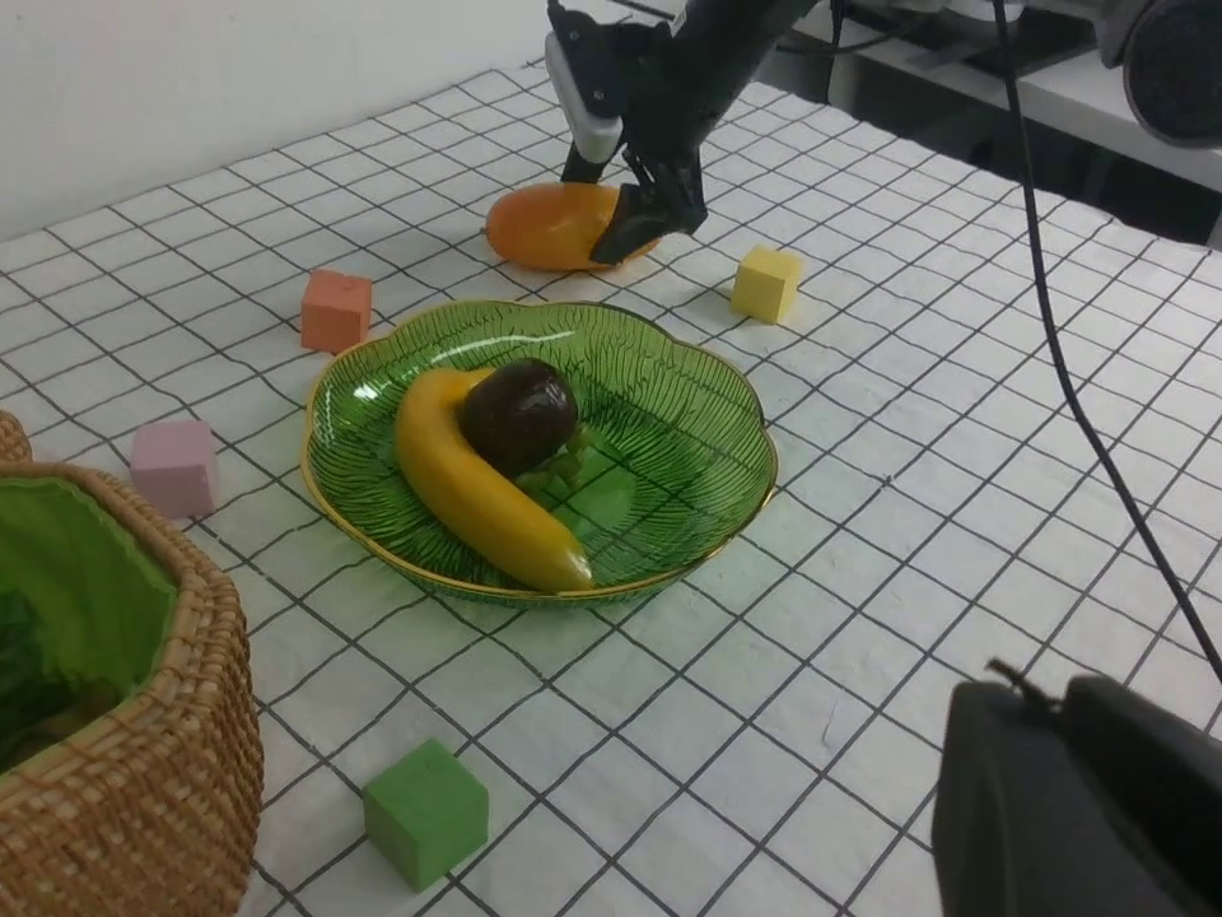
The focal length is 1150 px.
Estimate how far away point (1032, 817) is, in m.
0.091
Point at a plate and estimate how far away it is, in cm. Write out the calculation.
Location: (667, 494)
Edge pixels: (303, 449), (777, 460)
Apparent size = √((777 - 303)² + (460 - 449)²) = 474 px
Real size ≈ 25.2 cm
Depth = focal length · real size / apparent size = 1150 · 25.2 / 474 = 61.1 cm
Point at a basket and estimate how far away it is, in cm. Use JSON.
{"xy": [112, 829], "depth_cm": 35.0}
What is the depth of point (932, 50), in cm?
139.4
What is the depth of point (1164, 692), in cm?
56.7
